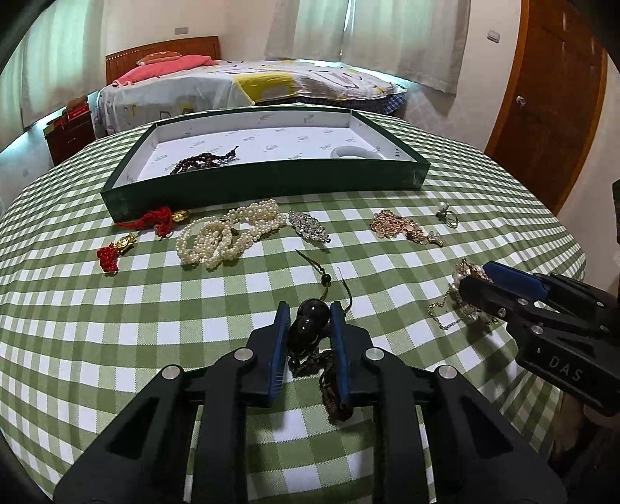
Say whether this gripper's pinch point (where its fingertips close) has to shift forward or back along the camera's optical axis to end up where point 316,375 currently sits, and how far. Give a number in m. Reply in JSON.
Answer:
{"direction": "back", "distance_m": 0.024}

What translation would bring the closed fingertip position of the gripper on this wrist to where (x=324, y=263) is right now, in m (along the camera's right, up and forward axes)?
(0.010, 0.026, 0.031)

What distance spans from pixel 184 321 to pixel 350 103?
1110mm

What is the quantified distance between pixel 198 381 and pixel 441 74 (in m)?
1.84

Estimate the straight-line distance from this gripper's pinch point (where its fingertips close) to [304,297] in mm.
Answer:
13

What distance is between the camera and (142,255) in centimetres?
14.7

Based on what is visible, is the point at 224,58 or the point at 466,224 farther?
the point at 224,58

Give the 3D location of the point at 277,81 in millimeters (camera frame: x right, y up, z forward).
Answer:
(-96, 485, 562)

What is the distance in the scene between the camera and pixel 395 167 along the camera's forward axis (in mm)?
221

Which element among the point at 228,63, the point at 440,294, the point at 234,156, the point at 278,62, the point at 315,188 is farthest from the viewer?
the point at 228,63

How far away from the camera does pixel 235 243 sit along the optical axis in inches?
6.27

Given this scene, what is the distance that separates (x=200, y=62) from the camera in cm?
149.9

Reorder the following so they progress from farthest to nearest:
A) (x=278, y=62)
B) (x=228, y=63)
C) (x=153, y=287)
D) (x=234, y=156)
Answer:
(x=228, y=63) → (x=278, y=62) → (x=234, y=156) → (x=153, y=287)

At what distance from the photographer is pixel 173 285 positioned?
0.14 m

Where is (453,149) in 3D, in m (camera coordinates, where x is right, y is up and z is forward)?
(0.324, 0.228, 0.437)

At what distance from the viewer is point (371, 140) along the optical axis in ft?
1.08

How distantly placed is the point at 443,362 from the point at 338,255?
102 millimetres

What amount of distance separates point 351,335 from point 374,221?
13.1cm

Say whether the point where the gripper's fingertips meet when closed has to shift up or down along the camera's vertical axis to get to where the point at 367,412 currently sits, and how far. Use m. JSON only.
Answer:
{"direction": "down", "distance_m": 0.045}

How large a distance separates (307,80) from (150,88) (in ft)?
2.21

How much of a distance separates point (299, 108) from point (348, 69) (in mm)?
1479

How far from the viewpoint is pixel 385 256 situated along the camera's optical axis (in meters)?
0.17

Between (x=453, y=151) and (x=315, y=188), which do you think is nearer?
(x=315, y=188)

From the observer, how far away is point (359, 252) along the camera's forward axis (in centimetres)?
17.3

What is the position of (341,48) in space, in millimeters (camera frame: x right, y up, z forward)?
(249, 1602, 1386)

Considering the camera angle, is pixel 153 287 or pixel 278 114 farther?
pixel 278 114

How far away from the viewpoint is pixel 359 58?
4.387 ft
